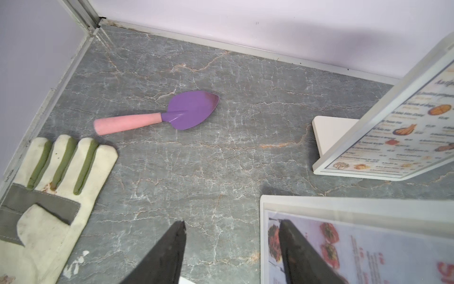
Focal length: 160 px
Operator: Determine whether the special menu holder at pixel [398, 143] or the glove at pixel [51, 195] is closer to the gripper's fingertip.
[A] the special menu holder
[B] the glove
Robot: [A] the special menu holder
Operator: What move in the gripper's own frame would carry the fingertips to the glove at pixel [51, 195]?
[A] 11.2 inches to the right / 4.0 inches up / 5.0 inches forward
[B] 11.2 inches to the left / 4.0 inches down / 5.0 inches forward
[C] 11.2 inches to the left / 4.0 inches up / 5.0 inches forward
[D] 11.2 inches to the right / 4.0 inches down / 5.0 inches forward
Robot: [B] 11.2 inches to the left / 4.0 inches down / 5.0 inches forward
